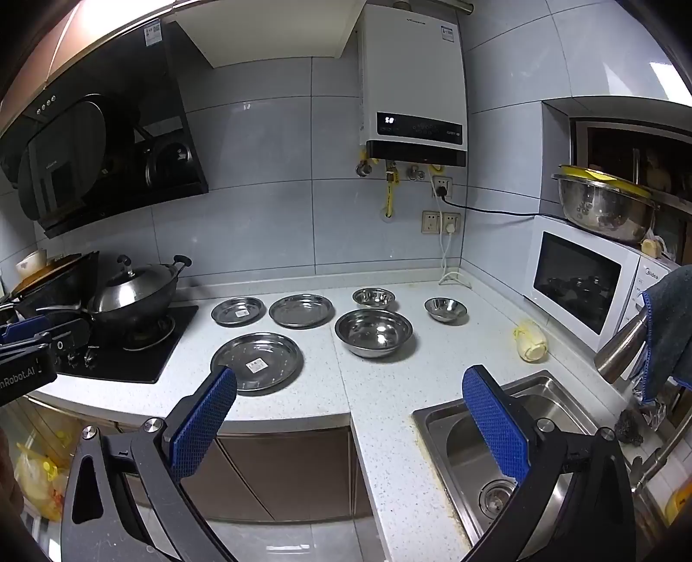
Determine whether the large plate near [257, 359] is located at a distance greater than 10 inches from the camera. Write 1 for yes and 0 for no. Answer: 1
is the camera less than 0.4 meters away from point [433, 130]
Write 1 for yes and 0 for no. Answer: 0
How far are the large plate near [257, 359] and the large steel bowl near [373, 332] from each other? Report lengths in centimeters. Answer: My estimate is 34.9 centimeters.
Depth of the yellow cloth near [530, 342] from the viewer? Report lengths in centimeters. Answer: I'd estimate 59.8 centimeters.
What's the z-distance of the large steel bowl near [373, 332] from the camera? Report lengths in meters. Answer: It's 0.787 meters away.
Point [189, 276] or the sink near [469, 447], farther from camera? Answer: Probably point [189, 276].
